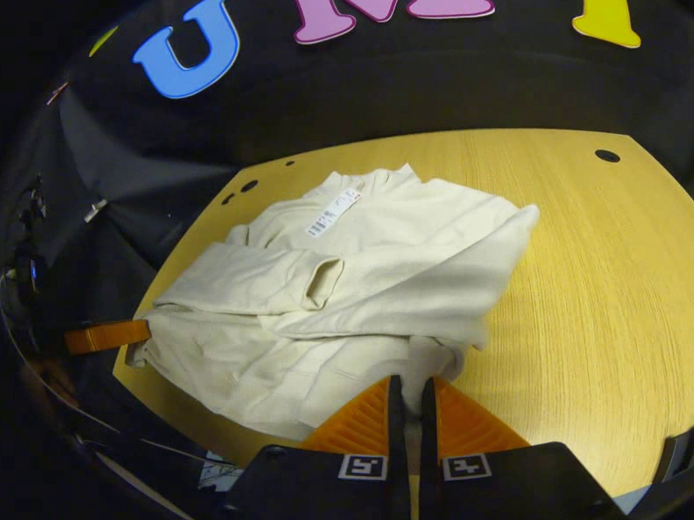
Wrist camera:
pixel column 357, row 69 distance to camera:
16.4 inches
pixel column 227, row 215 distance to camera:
25.5 inches
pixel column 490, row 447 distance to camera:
2.5 inches
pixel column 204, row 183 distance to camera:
28.3 inches
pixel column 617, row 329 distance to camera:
7.1 inches
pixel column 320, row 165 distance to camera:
25.4 inches
